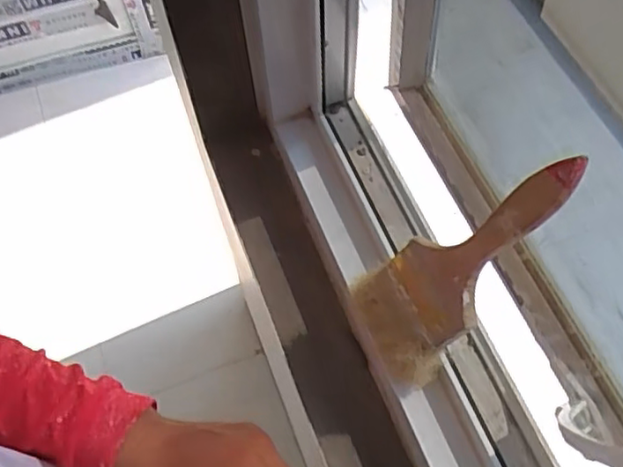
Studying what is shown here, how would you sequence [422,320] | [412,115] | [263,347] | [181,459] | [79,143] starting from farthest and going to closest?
[79,143] → [263,347] → [412,115] → [422,320] → [181,459]

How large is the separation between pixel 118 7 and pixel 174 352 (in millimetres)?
952

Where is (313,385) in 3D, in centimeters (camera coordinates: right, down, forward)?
(0.1, 11.7, 48.6)

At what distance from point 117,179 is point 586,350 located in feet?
5.641

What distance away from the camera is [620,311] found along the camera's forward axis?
5.152 ft

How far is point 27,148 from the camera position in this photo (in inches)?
73.48

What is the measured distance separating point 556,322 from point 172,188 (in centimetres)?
162.6

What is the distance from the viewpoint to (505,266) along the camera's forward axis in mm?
445

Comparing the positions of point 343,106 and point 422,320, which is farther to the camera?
point 343,106

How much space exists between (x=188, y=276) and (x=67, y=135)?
0.550m

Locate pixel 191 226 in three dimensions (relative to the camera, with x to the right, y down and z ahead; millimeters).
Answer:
(-368, -19, 1952)

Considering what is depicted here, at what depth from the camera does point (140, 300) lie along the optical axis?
2.041 metres

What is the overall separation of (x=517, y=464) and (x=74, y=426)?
0.923 feet

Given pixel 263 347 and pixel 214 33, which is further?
pixel 263 347

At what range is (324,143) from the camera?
1.733ft

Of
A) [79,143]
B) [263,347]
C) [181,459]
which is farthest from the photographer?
[79,143]

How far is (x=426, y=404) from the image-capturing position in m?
0.442

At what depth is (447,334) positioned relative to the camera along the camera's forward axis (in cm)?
39.8

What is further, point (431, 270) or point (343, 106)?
point (343, 106)

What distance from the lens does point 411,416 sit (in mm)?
431

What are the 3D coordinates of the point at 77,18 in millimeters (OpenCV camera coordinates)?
(-634, -582, 1729)

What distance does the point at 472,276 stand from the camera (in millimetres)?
379
